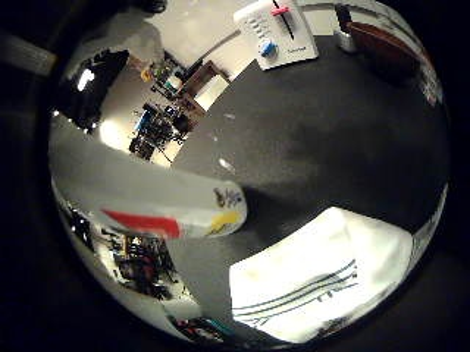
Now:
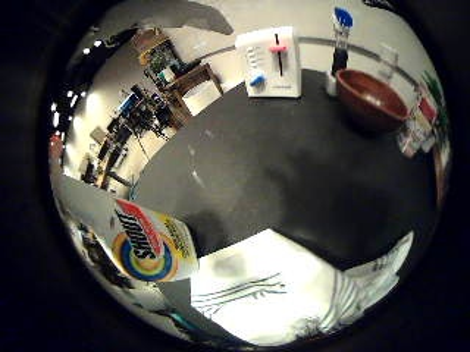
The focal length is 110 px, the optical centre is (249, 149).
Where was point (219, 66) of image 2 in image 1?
[222, 60]
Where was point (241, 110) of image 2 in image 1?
[259, 84]
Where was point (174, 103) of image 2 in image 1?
[187, 106]
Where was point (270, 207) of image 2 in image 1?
[326, 179]
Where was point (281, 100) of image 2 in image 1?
[298, 64]
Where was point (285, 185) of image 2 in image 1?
[337, 148]
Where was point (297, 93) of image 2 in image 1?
[314, 53]
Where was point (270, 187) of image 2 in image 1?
[320, 153]
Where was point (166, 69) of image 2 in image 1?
[171, 77]
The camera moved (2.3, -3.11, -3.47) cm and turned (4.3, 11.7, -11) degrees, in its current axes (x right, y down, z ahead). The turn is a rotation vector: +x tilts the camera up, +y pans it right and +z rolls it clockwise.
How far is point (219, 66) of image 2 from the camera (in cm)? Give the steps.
Same point in image 1: (222, 60)
Lens distortion: too large to triangulate
Depth ~ 84.6 cm
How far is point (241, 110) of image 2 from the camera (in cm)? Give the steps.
Same point in image 1: (259, 84)
Lens distortion: too large to triangulate
Depth ~ 30.3 cm
